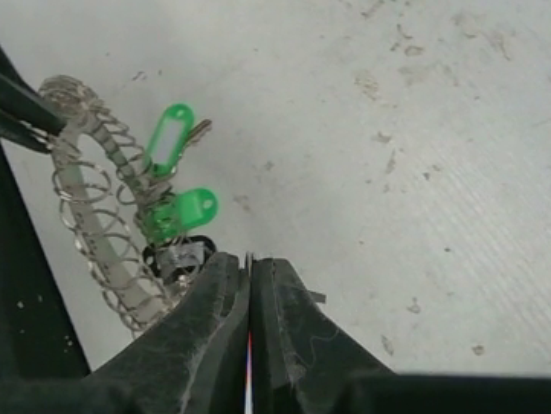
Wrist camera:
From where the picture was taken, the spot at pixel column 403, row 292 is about 0.35m away.
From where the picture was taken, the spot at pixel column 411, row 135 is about 0.37m away.
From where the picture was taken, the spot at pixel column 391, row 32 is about 0.39m away.
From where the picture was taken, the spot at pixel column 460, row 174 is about 0.36m away.
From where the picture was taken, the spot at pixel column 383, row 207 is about 0.36m away.
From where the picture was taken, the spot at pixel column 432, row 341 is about 0.34m away.
